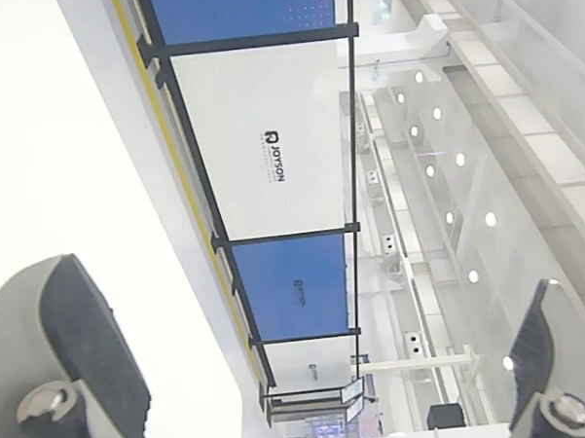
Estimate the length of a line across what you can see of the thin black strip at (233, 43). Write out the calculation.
Real span ≈ 103.5 cm
Opposite edges: (151, 53), (358, 29)
Span in the image = sqrt((358 - 151)^2 + (53 - 29)^2) = 208 px
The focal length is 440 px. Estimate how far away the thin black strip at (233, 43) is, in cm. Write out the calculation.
Depth = focal length * real span / span in the image = 440 * 103.5 / 208 = 218.9 cm
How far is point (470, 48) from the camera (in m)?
5.29
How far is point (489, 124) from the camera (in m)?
5.27
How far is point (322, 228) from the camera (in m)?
2.72
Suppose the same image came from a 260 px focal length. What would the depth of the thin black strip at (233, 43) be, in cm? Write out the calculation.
Depth = focal length * real span / span in the image = 260 * 103.5 / 208 = 129.4 cm
